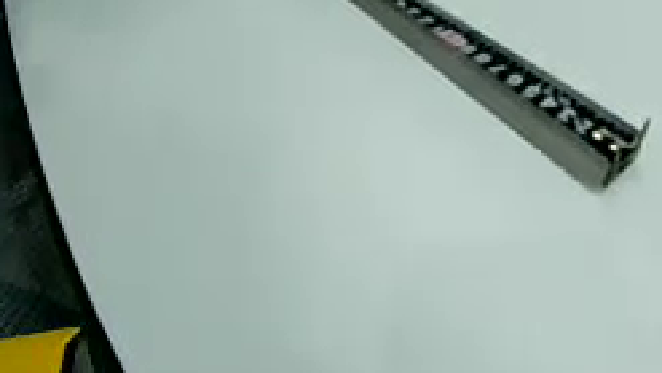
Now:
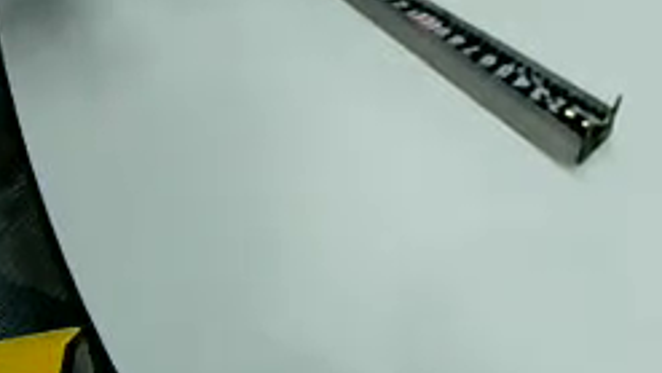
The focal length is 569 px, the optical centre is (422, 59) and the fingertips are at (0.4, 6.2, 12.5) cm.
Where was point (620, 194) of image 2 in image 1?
[643, 215]
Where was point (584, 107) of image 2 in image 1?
[612, 130]
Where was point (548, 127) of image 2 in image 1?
[574, 148]
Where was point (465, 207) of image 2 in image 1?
[489, 228]
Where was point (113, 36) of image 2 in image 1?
[128, 40]
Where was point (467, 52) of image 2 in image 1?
[493, 70]
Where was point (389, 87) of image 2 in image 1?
[410, 100]
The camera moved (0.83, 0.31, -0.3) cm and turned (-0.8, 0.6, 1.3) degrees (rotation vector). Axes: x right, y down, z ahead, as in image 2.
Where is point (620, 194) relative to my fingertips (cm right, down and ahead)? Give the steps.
Match in image 1: (643, 215)
Lens distortion: too large to triangulate
Depth ≈ 21.1 cm
Right of the camera ≈ 7.8 cm
Down from the camera ≈ 5.3 cm
Offset = (right, down, depth) - fingertips = (7.8, 5.3, 21.1) - (0.4, 6.2, 12.5) = (7.4, -0.9, 8.6) cm
Between the fingers? no
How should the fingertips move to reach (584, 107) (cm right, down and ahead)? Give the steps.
Match in image 1: (612, 130)
Lens distortion: too large to triangulate
Depth ≈ 22.5 cm
Right of the camera ≈ 6.6 cm
Down from the camera ≈ 2.0 cm
Offset = (right, down, depth) - fingertips = (6.6, 2.0, 22.5) - (0.4, 6.2, 12.5) = (6.2, -4.2, 10.0) cm
Between the fingers? no
